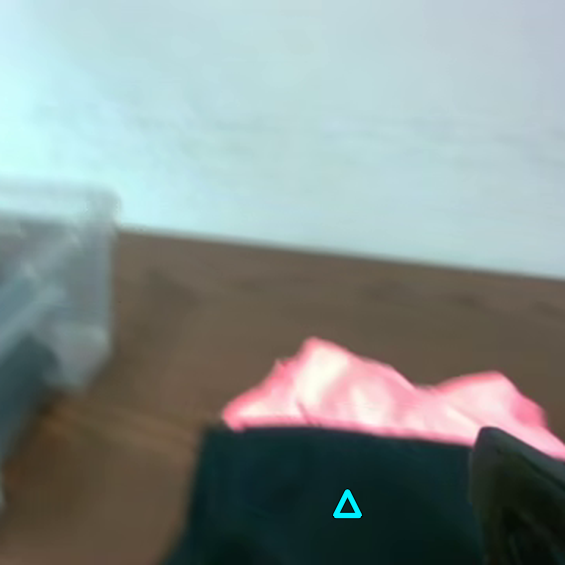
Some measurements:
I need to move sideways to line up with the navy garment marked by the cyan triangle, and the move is 2.5 inches right.
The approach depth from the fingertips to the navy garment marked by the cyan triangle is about 4.3 inches.
